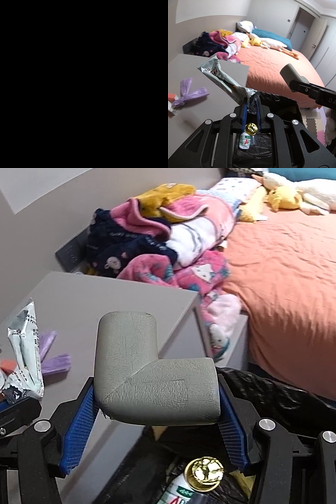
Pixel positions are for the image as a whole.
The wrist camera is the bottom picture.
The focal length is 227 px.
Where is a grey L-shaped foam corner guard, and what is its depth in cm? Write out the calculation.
Pixel: (152, 371)
Endpoints: (94, 369), (215, 369)
Apparent size = 215 − 94 = 121 px
True size ≈ 5.7 cm
Depth = focal length × true size / apparent size = 227 × 5.7 / 121 = 10.7 cm
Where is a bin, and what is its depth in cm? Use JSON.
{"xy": [285, 401], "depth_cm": 29.3}
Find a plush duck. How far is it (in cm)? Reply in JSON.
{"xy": [322, 194], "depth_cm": 86.8}
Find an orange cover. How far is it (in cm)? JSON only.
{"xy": [333, 297], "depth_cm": 57.8}
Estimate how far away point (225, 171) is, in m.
1.42
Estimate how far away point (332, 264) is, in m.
0.66
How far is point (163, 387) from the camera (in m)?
0.10
